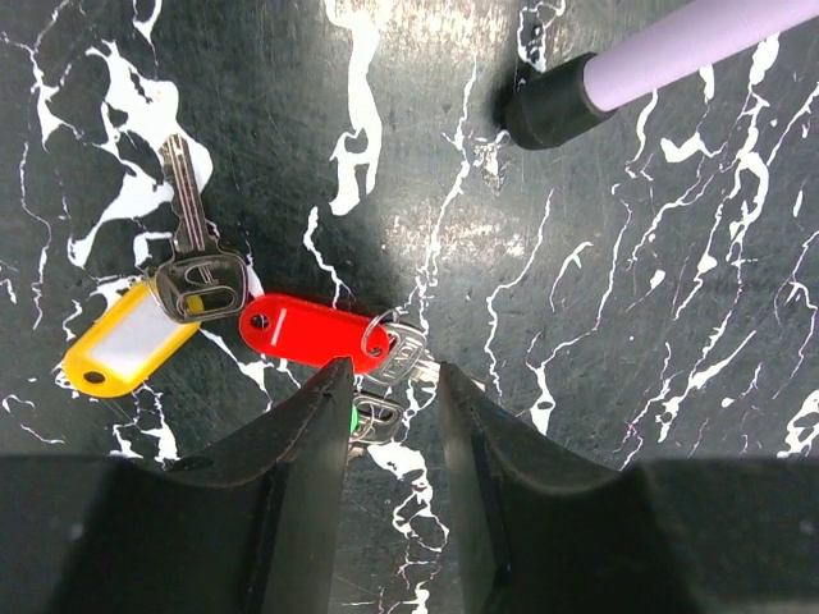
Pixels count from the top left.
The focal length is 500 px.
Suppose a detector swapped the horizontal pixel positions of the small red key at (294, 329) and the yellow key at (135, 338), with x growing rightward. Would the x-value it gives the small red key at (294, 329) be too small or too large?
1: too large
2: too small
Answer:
2
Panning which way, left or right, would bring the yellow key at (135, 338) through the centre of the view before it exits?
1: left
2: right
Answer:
1
